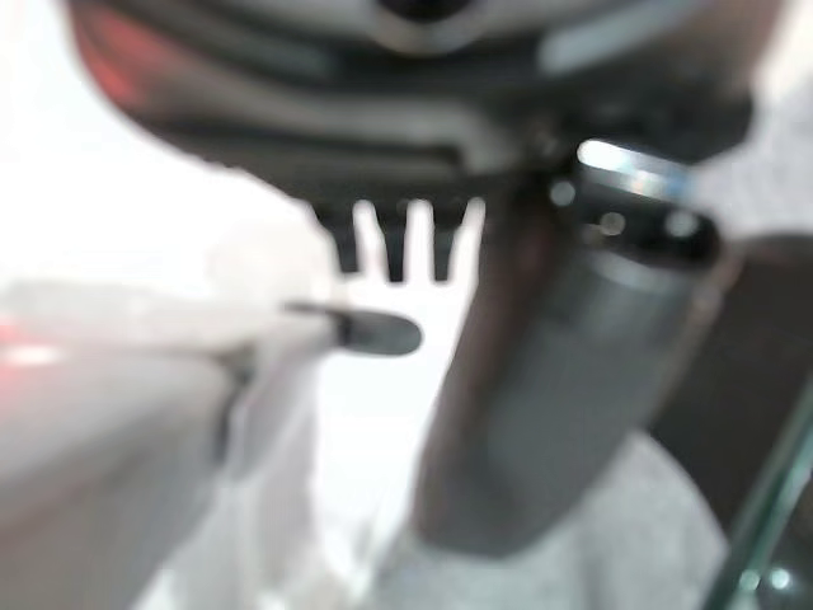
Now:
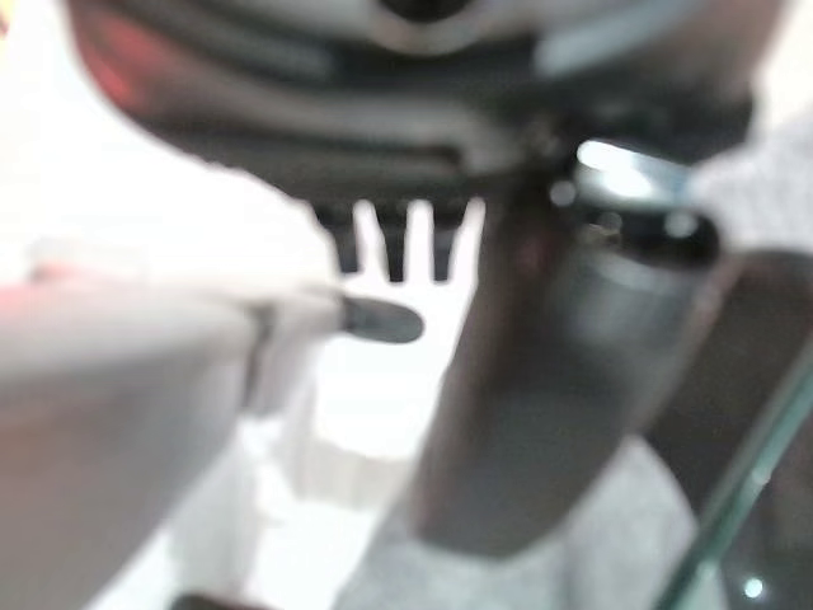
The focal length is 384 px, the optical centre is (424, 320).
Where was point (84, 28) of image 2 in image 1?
on the gripper
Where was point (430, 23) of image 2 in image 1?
on the gripper
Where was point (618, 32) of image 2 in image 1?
on the gripper
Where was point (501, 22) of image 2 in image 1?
on the gripper
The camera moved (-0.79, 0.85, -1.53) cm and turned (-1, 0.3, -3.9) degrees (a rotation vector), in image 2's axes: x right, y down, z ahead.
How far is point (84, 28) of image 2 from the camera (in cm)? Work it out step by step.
Match in image 1: it moves with the camera, so can't triangulate
Depth ~ 4.1 cm
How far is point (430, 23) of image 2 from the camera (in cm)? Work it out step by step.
Match in image 1: it moves with the camera, so can't triangulate
Depth ~ 4.0 cm
